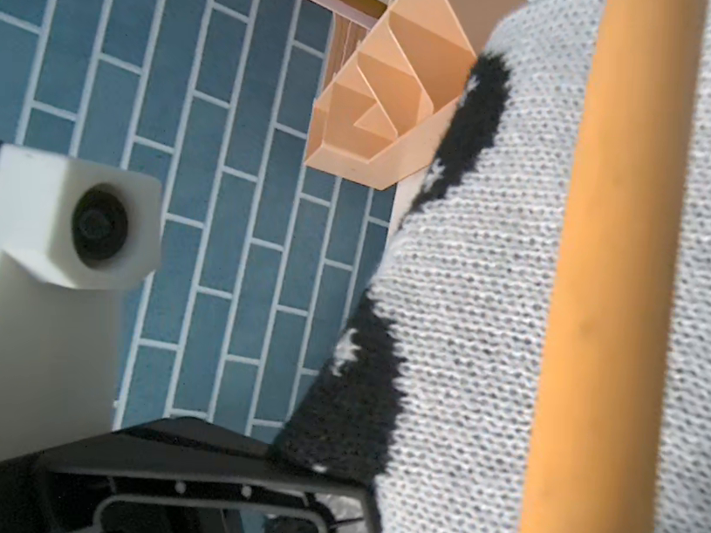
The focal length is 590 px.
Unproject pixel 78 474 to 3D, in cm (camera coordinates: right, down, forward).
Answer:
(-6.6, 5.0, 16.8)

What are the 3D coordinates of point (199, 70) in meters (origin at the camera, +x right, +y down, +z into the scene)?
(-0.146, -0.183, 0.700)

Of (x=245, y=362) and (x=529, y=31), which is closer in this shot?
(x=529, y=31)

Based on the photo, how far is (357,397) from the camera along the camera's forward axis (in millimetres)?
161

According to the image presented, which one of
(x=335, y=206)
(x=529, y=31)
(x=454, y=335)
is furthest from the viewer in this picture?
(x=335, y=206)

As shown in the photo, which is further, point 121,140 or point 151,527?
point 121,140

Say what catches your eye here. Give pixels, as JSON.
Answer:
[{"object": "orange hanger", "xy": [621, 257]}]

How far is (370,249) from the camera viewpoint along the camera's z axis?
2.444ft

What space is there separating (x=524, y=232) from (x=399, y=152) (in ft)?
1.44

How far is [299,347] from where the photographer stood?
722 millimetres

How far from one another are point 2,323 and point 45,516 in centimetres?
4.6

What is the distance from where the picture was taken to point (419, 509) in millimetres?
140

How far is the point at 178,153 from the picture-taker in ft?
2.27

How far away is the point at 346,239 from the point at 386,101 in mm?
219

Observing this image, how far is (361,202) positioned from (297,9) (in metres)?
0.20

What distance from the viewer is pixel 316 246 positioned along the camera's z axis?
0.73 meters

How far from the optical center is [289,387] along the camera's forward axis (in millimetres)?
716

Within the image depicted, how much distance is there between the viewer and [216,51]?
2.311 ft
